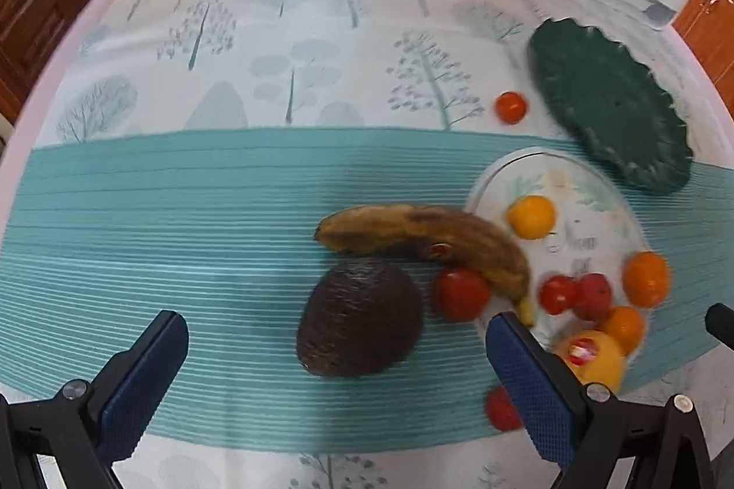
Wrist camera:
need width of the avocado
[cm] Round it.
6 centimeters

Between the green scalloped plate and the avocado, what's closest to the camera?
the avocado

